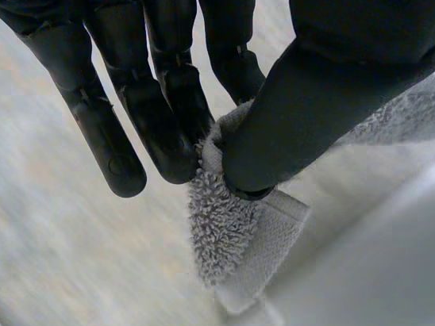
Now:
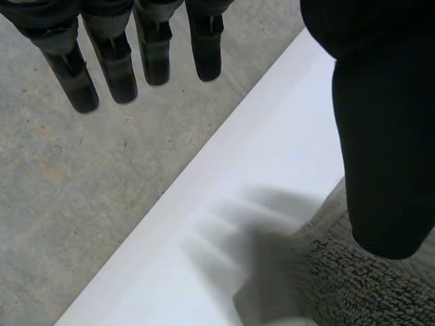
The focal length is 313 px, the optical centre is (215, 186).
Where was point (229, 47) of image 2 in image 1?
[337, 194]
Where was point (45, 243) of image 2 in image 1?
out of view
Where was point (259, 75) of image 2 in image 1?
[361, 223]
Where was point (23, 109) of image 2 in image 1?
[161, 214]
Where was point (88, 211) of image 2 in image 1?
[183, 311]
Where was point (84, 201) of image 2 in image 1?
[183, 301]
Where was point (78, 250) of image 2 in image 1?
out of view
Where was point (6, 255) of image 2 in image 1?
out of view
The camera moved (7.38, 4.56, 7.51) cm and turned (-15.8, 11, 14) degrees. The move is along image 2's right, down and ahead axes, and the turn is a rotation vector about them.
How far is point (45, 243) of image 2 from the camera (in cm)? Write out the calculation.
In image 1: out of view, so can't triangulate
Depth by eye ≈ 47.2 cm
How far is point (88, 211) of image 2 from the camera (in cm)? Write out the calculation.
In image 1: (183, 311)
Lens distortion: small
Corrected for the turn = (183, 311) rotated by (15.8, -11, -14) degrees = (145, 232)
Parallax in x = 145 - 88 = 57 px
Pixels from centre = 145 - 215 = -70 px
Depth = (focal length · move right - pixels from centre · move ahead) / parallax = (313 · 7.38 - (-70) · 7.51) / 57 = (2309.94 - (-525.7)) / 57 = 2835.64 / 57 = 49.7 cm
